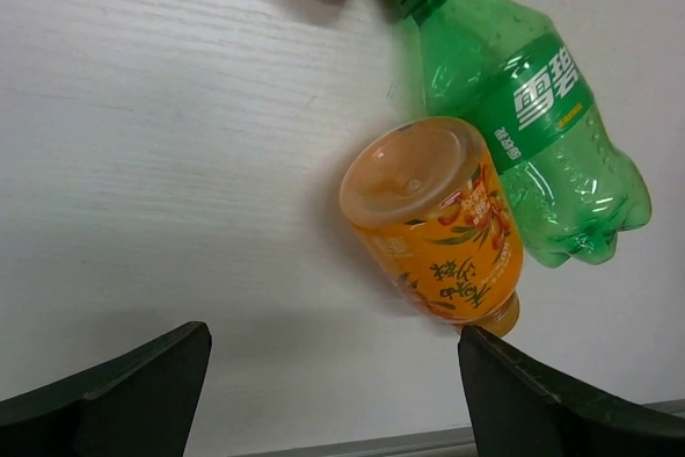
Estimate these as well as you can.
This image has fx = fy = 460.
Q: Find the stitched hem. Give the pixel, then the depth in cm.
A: I'd need a view that shows the stitched hem, and this one doesn't.
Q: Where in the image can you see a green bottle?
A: <531, 129>
